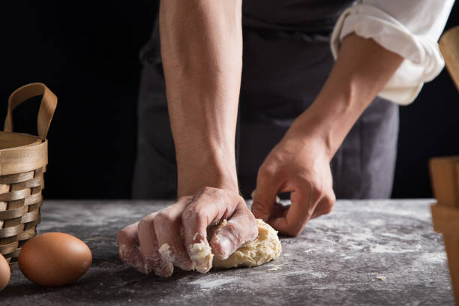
Operator: Would the brown egg at (54, 259) make it through a 90 millimetres-wide passage? Write 1 for yes and 0 for no.
Robot: 1
Operator: what's the real distance the brown egg at (54, 259) to the raw dough at (253, 249)
Give it in mm. No need to be exact. Leave out the unit.
Robot: 167
